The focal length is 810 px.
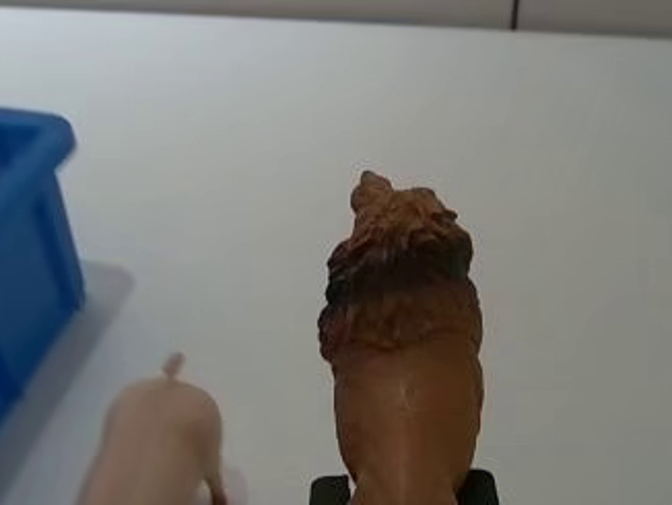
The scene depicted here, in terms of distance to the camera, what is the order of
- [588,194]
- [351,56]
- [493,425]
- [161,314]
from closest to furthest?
[493,425]
[161,314]
[588,194]
[351,56]

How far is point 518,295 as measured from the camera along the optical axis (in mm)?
322

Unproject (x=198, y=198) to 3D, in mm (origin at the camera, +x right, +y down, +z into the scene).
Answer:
(-63, -24, 379)

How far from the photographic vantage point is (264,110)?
0.443 meters

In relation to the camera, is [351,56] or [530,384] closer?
[530,384]

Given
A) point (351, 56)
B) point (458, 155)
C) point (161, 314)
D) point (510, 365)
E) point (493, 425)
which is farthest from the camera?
point (351, 56)

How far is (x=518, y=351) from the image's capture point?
0.972ft

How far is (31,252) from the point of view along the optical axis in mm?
280

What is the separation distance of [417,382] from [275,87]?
339mm

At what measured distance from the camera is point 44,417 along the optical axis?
10.85 inches

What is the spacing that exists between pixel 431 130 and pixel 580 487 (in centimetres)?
22.5

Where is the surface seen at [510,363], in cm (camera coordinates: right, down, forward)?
(6.4, 4.1, 29.1)

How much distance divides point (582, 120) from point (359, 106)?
120 millimetres

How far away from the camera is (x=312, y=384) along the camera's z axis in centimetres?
28.7

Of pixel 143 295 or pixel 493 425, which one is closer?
pixel 493 425

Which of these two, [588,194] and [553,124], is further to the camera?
[553,124]

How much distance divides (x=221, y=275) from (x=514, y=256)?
12.2 centimetres

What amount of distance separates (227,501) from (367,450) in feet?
0.375

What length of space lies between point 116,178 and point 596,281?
0.227 m

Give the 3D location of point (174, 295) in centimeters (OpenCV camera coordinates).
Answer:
(-6.4, 1.8, 32.6)

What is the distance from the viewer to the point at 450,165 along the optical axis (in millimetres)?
398

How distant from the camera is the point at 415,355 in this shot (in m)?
0.151

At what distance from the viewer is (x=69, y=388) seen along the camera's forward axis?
0.939 feet
